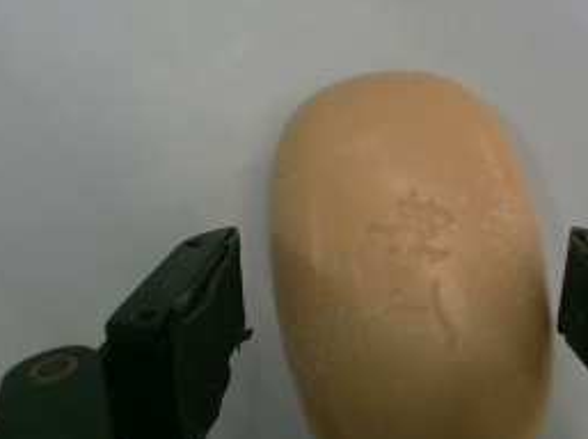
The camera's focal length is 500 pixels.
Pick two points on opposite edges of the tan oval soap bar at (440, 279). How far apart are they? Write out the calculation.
True size ≈ 5.0 cm
Opposite edges: (278, 299), (542, 268)
Size in the image = √((542 − 278)² + (299 − 268)²) = 266 px
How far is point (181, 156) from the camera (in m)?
0.130
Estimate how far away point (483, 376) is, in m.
0.085
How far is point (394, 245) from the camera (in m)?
0.086
